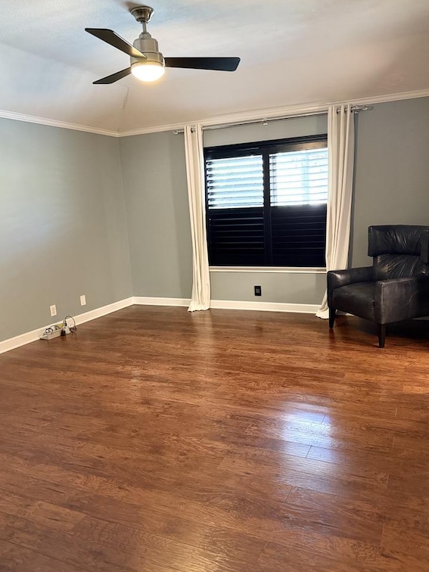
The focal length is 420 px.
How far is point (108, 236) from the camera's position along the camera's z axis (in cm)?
597

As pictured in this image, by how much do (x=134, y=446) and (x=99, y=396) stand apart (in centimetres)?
86

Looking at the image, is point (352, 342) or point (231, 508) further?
point (352, 342)

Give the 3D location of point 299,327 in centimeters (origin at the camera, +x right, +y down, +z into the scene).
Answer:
(98, 48, 476)

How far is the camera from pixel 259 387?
10.8 feet

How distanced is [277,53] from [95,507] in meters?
3.99

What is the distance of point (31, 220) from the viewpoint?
483 centimetres

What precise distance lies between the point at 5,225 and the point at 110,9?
2525mm

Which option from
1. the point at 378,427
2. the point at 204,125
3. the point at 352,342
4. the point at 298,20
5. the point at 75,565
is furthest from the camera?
the point at 204,125

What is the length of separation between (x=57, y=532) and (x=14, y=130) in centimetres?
415

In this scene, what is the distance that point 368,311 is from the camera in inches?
159

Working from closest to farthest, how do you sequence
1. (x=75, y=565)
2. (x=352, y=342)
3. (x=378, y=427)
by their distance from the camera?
(x=75, y=565)
(x=378, y=427)
(x=352, y=342)

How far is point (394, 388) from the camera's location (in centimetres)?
309

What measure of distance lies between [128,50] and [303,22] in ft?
4.99

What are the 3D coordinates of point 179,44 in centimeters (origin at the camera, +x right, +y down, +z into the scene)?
(-31, -215, 374)

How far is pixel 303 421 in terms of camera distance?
272cm

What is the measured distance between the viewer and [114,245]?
6085mm

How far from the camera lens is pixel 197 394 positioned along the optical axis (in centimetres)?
323

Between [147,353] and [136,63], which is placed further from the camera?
[147,353]

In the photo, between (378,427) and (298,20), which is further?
(298,20)

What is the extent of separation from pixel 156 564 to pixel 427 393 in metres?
2.22

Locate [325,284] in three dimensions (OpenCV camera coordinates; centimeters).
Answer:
(140, -2, 524)

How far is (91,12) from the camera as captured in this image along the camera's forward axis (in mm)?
3024
